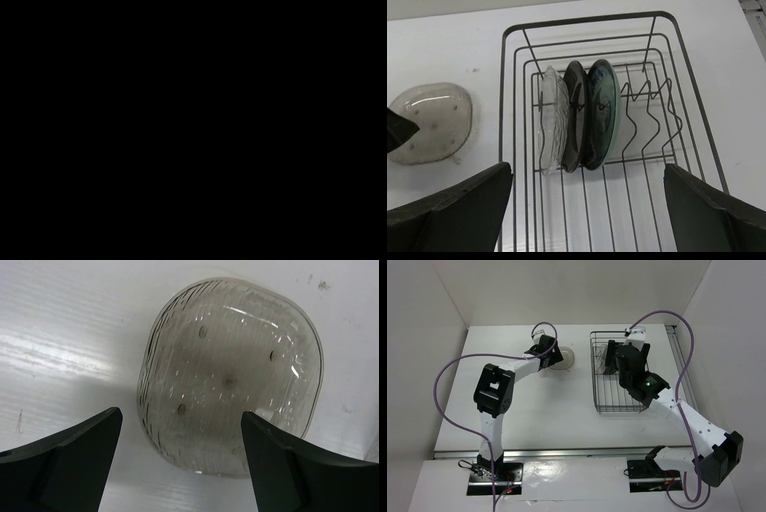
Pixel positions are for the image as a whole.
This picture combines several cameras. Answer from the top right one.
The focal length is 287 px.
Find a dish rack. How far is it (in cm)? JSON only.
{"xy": [649, 215], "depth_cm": 40.7}
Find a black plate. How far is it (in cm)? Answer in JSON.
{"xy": [574, 117], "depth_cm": 36.2}
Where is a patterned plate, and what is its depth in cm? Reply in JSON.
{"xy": [604, 110], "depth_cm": 34.9}
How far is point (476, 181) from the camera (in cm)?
11.1
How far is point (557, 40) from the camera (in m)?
0.537
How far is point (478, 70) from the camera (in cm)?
51.3
